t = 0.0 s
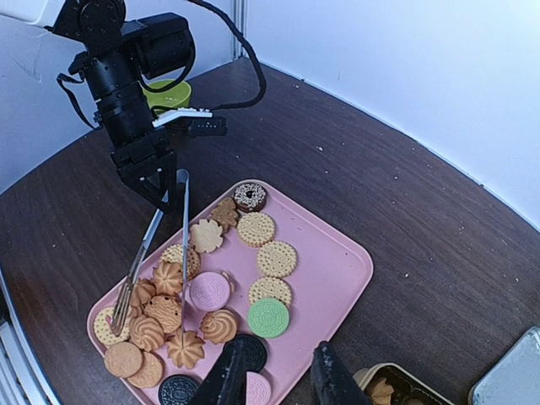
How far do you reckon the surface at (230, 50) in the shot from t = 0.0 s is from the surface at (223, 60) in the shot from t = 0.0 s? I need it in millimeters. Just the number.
37
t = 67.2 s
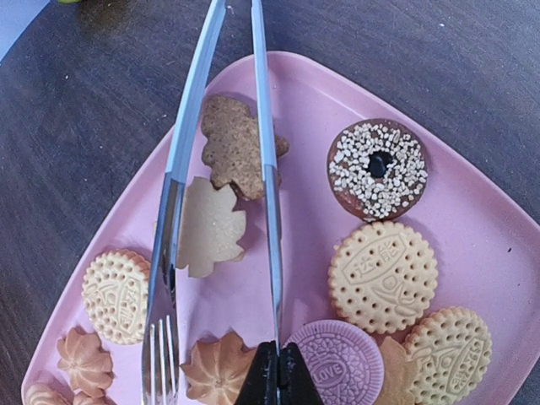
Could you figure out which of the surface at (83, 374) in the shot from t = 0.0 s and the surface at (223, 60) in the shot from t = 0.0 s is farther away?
surface at (223, 60) in the shot from t = 0.0 s
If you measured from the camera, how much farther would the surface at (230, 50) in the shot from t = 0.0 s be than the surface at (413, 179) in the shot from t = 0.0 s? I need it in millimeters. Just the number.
254
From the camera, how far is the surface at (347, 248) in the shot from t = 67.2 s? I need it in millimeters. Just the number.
112
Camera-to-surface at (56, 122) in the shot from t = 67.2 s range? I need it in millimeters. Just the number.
165
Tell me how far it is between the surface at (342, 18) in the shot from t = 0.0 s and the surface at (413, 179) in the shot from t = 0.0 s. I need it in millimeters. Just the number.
354
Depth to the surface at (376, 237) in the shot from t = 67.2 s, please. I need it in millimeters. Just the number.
111
